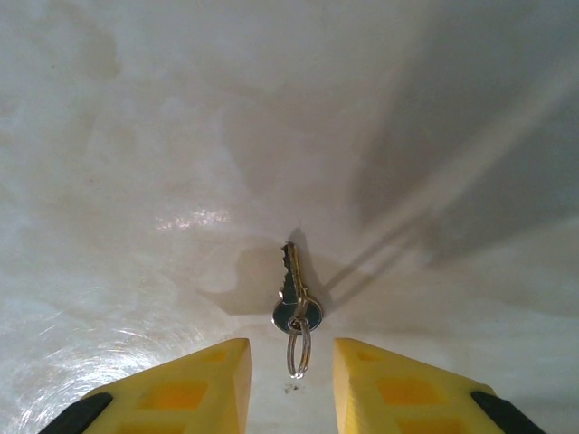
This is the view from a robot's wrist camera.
depth to the key near [290, 287]: 95 mm
depth at pixel [175, 48]: 70 mm
farthest of pixel [472, 102] and pixel [466, 326]: pixel [466, 326]
d(the key near [290, 287], pixel [175, 48]): 62 mm
z offset pixel [298, 353] from pixel [223, 82]: 35 mm
pixel [326, 350] depth from viewpoint: 105 mm
